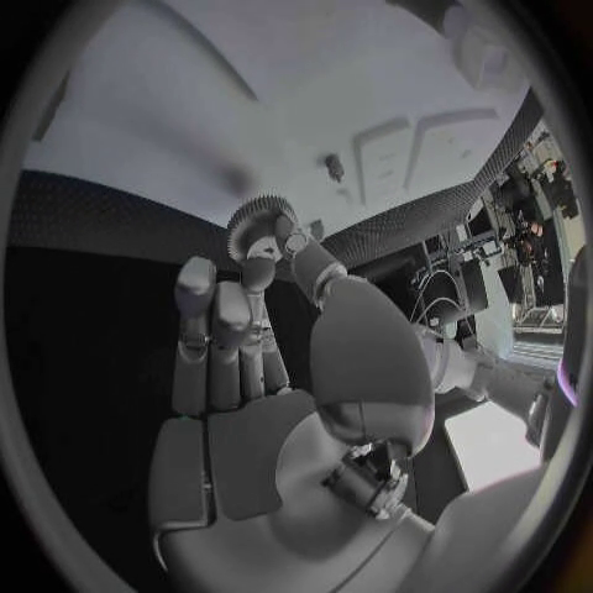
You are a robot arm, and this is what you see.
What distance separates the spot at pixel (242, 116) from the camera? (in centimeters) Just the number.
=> 8
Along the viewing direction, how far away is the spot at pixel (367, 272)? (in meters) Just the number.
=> 1.30
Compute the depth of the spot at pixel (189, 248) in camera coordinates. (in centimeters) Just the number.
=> 21
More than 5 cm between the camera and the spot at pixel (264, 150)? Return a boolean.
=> true
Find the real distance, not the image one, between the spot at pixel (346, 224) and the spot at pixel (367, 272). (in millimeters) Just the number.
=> 1166
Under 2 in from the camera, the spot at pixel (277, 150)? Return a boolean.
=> false
